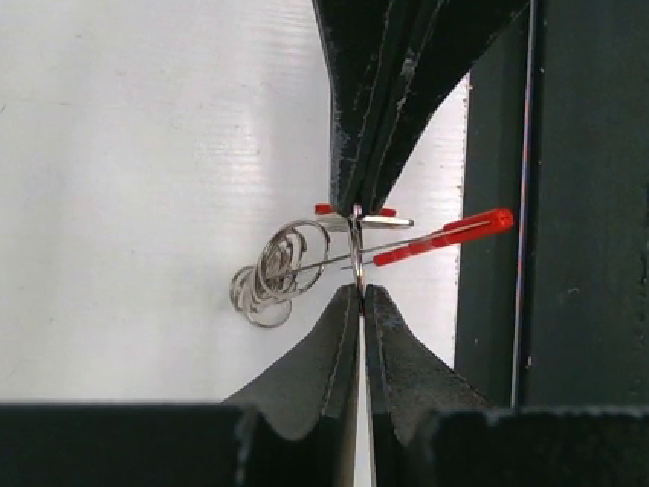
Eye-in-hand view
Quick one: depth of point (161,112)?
29.4cm
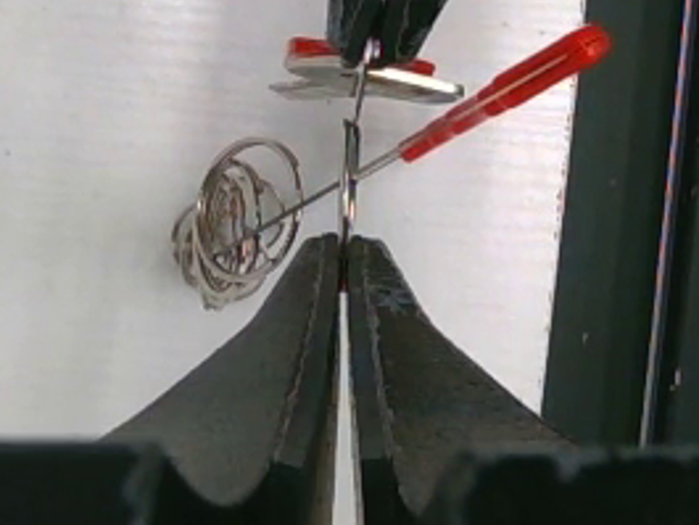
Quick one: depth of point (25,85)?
28.7cm
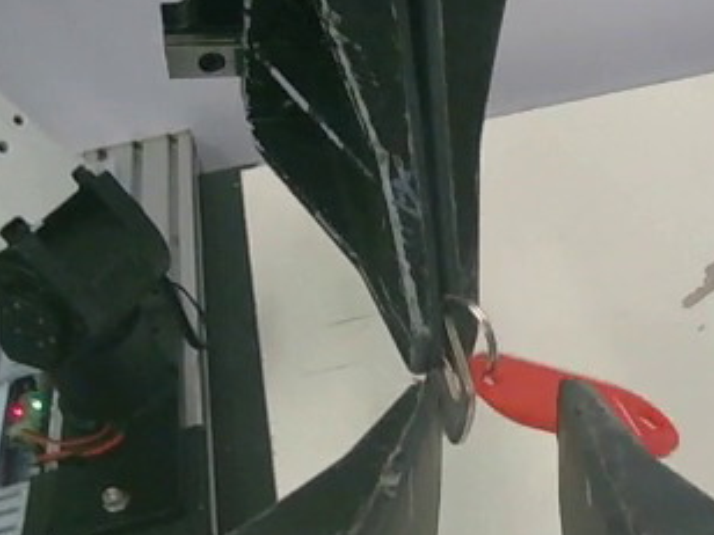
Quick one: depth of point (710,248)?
59.5cm
